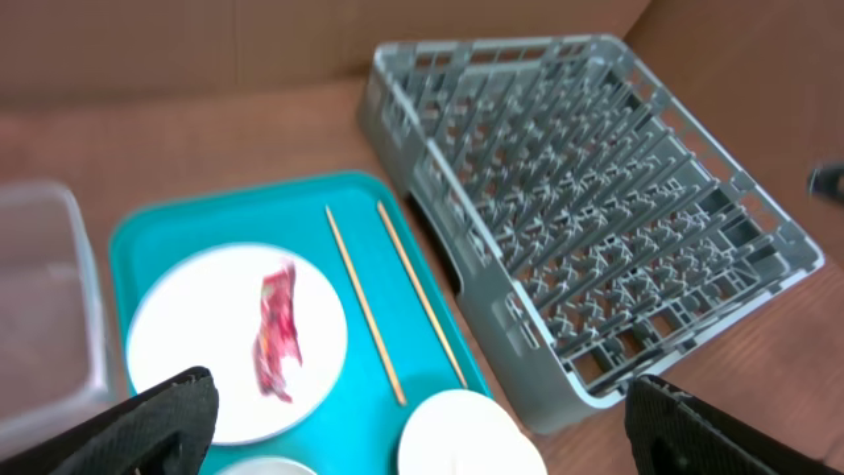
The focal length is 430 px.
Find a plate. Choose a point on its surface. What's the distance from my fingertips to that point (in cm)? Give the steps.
Where the fingertips would meet: pixel (418, 390), depth ≈ 9.5 cm
Plate: pixel (232, 335), depth ≈ 40.6 cm
Ahead = object depth - fingertip depth = 40.6 - 9.5 = 31.1 cm
Right of the fingertips ≈ -18.0 cm
Down from the fingertips ≈ 5.8 cm
Distance = √(ahead² + right² + down²) = √(31.1² + (-18.0)² + 5.8²) = 36.4 cm
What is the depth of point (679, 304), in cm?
58.1
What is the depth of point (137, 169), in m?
0.475
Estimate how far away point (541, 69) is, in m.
0.711
